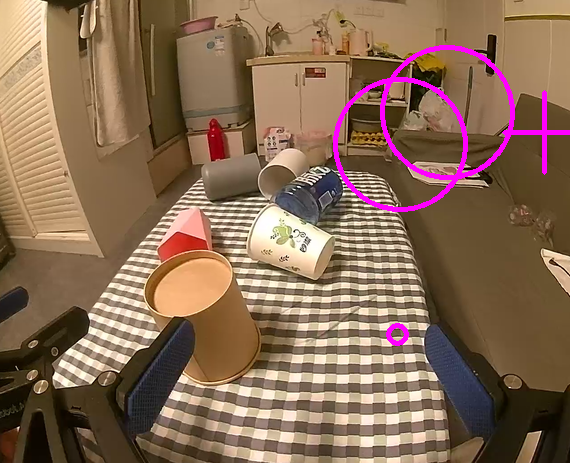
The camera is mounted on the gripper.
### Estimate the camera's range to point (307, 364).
0.221 metres.

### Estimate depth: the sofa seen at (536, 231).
0.638 metres.

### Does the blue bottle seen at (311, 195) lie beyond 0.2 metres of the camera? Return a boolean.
True

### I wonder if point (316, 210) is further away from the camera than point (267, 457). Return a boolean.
True

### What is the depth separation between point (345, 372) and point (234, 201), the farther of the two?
0.274 metres.

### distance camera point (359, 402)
0.184 metres.

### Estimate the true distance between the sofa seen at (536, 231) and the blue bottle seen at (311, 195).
0.844 metres.

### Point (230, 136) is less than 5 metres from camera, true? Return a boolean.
True

